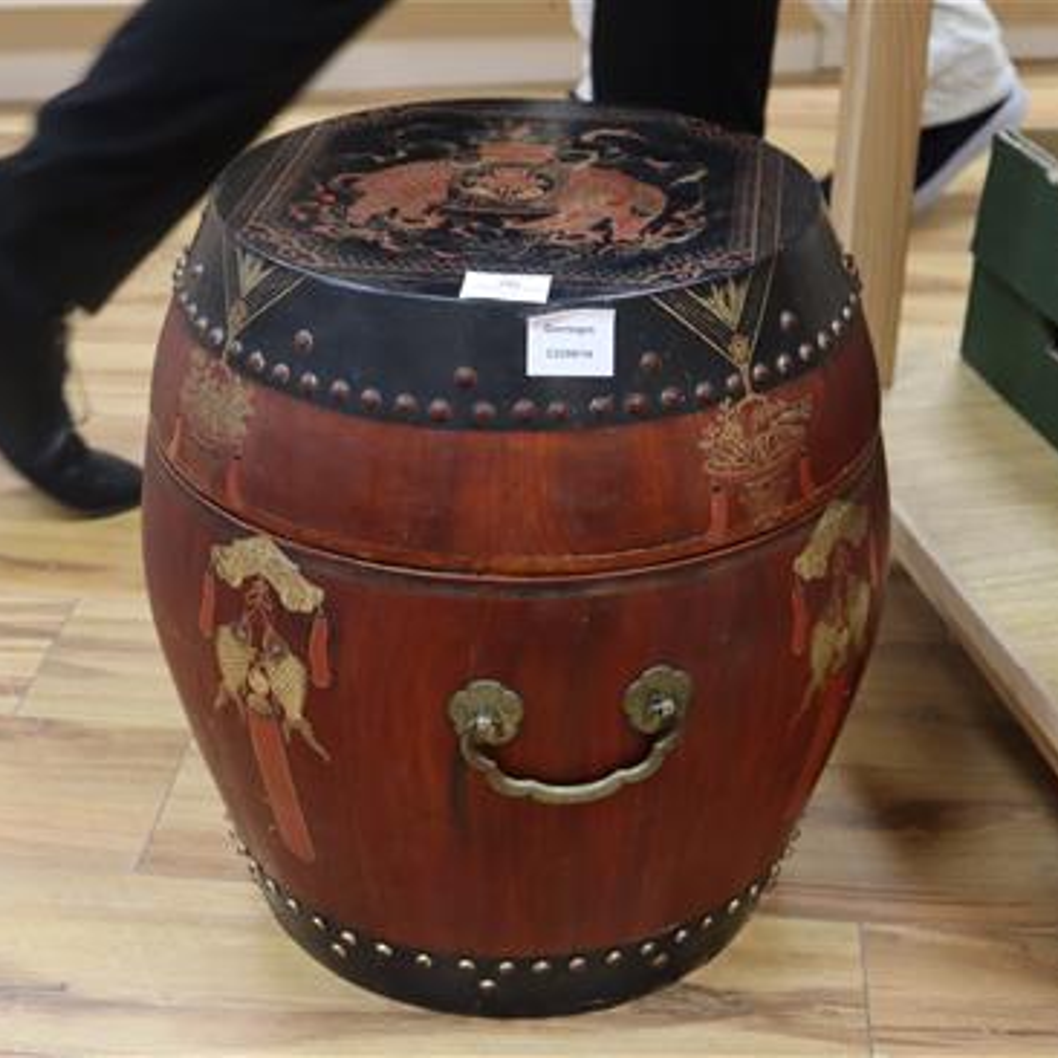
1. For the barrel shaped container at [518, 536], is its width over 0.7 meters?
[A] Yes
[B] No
[B] No
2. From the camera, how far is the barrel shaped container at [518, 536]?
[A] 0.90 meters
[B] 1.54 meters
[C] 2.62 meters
[B] 1.54 meters
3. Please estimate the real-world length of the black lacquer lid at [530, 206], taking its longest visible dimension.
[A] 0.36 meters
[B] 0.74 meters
[A] 0.36 meters
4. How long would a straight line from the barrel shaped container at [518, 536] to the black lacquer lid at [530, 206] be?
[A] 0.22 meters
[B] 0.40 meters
[A] 0.22 meters
